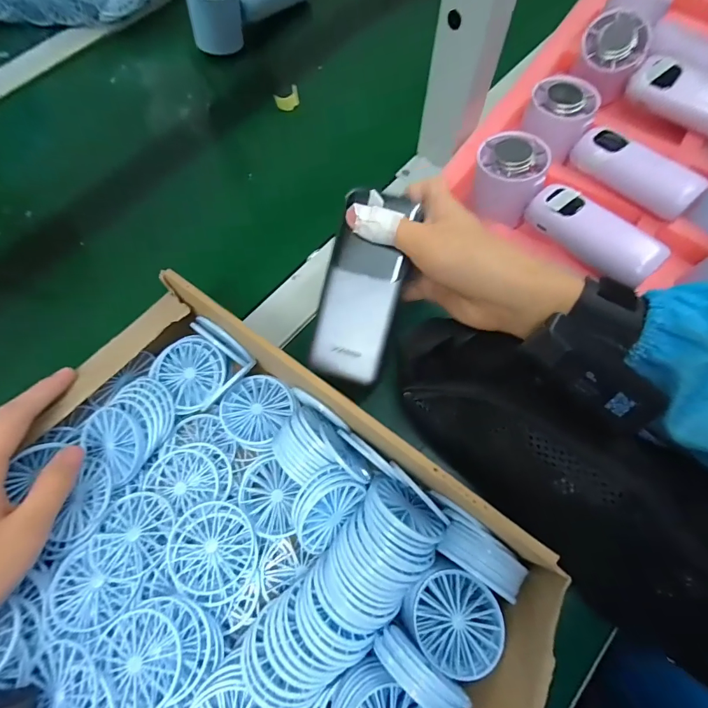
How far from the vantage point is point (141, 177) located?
1.564 ft

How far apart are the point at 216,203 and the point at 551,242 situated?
440 mm

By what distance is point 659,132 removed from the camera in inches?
14.61

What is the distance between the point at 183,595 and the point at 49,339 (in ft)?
1.321

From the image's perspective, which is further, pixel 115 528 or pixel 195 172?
pixel 195 172

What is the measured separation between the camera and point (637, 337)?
0.219 meters

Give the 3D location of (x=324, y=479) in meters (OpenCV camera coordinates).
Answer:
(-0.018, 0.078, 0.252)

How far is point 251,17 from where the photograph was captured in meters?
0.461

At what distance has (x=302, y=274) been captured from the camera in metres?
0.360

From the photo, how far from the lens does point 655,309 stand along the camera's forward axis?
0.218m

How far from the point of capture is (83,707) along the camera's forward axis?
215 mm

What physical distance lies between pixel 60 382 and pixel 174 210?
337 mm

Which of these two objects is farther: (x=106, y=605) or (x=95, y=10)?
(x=95, y=10)

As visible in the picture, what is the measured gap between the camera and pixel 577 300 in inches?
8.99

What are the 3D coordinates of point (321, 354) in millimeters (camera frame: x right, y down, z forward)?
(-22, 0, 278)

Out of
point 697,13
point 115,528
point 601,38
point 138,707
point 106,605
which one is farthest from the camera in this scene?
point 697,13

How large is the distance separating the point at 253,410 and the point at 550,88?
0.351 metres

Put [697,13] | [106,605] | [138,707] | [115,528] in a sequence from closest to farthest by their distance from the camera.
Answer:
[138,707] → [106,605] → [115,528] → [697,13]

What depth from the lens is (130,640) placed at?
0.747 feet

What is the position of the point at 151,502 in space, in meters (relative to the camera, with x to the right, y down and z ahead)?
(-0.135, 0.098, 0.270)

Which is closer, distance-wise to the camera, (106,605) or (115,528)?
(106,605)

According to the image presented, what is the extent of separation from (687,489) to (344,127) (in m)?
0.558
